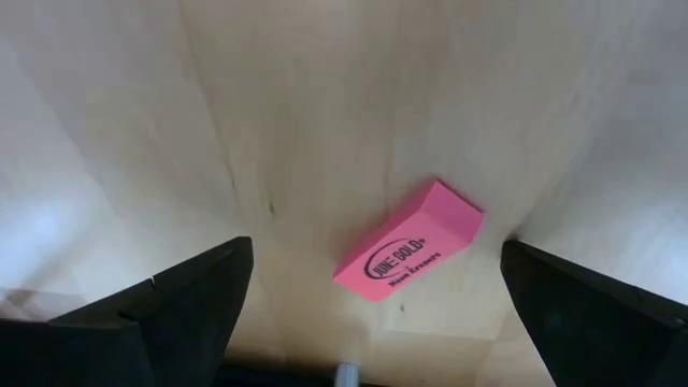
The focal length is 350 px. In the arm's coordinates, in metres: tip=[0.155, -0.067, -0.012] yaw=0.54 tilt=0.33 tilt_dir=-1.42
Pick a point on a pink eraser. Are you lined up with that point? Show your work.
Pink eraser: pixel (409, 249)
Going straight down, the gripper lands at: (379, 257)
Offset right in the image ≈ 0.008 m
Offset up in the image ≈ 0.006 m
Image right, in the arm's axes = (cos(yaw), sin(yaw)) = (cos(0.54), sin(0.54)) = (0.858, 0.514)
Image up, in the arm's axes = (-sin(yaw), cos(yaw)) = (-0.514, 0.858)
Move = offset right * image right + offset up * image up = 0.008 * (0.858, 0.514) + 0.006 * (-0.514, 0.858) = (0.004, 0.009) m
Target = tip + move = (0.155, -0.067) + (0.004, 0.009) = (0.159, -0.058) m
Length of the move = sqrt(0.004^2 + 0.009^2) = 0.010 m
Lined up (within 0.02 m)? 0.010 < 0.02, so yes
